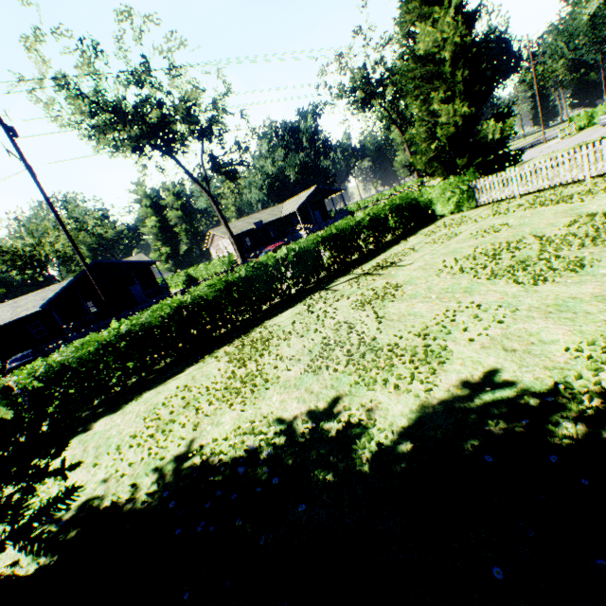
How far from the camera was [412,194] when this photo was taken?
17.7 metres

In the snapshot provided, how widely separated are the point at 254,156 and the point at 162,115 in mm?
46297

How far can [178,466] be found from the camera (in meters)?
5.07

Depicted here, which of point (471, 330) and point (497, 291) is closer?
point (471, 330)

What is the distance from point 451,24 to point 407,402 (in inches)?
890

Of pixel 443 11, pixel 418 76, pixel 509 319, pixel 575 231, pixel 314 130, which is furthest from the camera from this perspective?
pixel 314 130

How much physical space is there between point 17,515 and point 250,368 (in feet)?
17.6

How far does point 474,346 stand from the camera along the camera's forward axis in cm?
502

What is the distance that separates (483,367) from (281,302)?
947 cm

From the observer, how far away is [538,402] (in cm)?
349

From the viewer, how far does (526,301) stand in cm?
567

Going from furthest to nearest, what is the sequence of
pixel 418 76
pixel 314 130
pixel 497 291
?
pixel 314 130
pixel 418 76
pixel 497 291

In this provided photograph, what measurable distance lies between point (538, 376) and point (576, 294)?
2.43m

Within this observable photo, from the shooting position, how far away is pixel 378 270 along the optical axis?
1196 centimetres

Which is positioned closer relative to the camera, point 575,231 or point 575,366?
point 575,366

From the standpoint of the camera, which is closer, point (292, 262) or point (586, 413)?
point (586, 413)

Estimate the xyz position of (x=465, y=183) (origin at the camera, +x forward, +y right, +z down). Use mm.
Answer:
(15523, 8320, -6137)

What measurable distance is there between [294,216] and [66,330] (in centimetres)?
3625

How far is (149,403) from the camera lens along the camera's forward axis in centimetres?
816

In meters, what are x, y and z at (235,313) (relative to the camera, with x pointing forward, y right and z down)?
(11.67, -2.61, 0.42)

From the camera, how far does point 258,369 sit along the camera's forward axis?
291 inches

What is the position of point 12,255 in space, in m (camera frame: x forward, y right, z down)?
(59.31, -56.81, -9.36)

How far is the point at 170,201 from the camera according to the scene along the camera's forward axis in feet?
252
